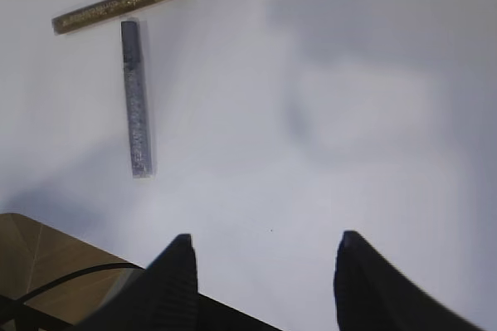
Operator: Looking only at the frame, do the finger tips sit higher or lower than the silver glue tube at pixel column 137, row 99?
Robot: Lower.
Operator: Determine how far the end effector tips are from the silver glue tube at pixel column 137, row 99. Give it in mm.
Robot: Roughly 259 millimetres.
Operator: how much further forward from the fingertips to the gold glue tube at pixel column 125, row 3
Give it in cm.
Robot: Roughly 25.8 centimetres.
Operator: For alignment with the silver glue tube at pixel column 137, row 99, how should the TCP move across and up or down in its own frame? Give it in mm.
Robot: Left: 102 millimetres / down: 23 millimetres.
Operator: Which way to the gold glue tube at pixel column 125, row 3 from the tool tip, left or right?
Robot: Left.
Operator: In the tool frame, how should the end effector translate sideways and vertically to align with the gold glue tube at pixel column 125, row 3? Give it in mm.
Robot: Left: 107 millimetres / up: 50 millimetres.
